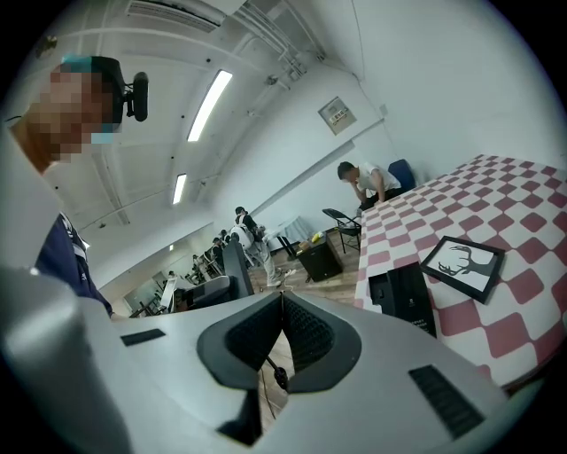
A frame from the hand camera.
estimated depth of the spot at (268, 105) (meters) = 2.24
the spot at (182, 248) depth from viewpoint (meters) = 4.42
the spot at (275, 174) camera distance (meters) = 2.95
sensor-to-spot at (398, 149) distance (meters) = 1.57
lens-to-spot at (211, 191) distance (meters) = 4.42
measured distance the spot at (227, 198) to the spot at (211, 191) (meters) = 0.91
sensor-to-spot at (299, 215) distance (meters) = 3.15
